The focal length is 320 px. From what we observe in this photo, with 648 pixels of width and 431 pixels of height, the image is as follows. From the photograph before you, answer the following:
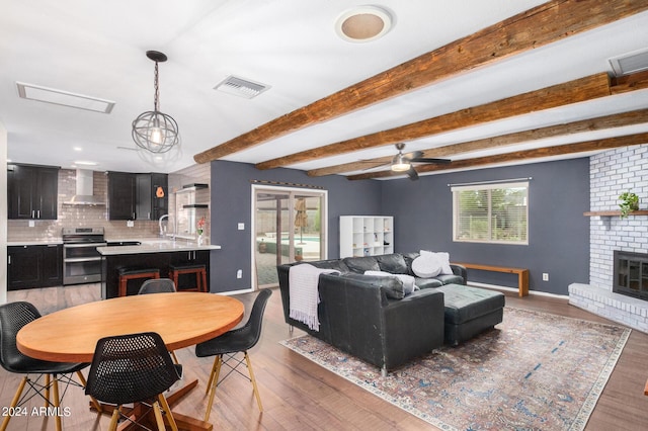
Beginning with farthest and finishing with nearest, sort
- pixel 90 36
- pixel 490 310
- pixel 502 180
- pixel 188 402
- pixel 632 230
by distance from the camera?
pixel 502 180, pixel 632 230, pixel 490 310, pixel 188 402, pixel 90 36

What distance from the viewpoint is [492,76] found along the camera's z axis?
8.61 ft

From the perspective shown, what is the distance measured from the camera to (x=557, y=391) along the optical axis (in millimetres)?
2666

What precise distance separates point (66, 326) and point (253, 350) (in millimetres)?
1881

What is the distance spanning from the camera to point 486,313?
386cm

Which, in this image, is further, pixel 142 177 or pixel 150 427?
pixel 142 177

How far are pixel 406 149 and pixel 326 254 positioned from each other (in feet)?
10.8

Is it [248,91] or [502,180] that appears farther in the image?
[502,180]

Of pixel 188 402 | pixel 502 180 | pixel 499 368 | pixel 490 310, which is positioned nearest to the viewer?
pixel 188 402

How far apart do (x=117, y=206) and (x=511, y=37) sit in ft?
26.8

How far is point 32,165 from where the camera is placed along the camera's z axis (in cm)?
668

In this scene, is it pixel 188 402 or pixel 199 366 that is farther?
pixel 199 366

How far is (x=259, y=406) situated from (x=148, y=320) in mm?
1039

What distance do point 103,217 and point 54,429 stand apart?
6.52 meters

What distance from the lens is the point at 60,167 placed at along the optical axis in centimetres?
698

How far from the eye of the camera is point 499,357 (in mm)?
3299

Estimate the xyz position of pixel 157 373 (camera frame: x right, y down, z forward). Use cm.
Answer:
(-87, 83, 170)

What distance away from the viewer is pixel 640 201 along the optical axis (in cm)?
459

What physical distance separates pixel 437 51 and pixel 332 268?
290 centimetres

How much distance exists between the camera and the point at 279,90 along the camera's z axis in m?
2.89

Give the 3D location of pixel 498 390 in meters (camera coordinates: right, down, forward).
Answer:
(1.45, 1.45, 2.68)

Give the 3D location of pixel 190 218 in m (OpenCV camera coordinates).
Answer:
(-2.70, 0.05, 6.55)

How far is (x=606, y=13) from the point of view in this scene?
159cm
